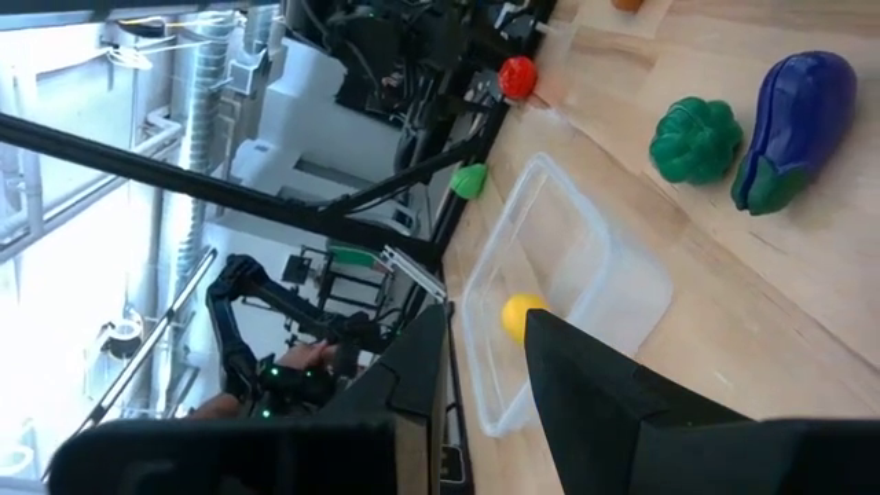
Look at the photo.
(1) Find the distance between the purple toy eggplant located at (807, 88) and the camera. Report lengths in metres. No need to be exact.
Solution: 0.19
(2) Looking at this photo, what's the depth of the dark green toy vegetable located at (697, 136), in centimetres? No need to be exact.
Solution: 24
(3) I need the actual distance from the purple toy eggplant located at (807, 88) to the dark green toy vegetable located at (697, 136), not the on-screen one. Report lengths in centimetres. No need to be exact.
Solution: 5
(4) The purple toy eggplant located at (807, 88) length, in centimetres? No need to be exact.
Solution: 7
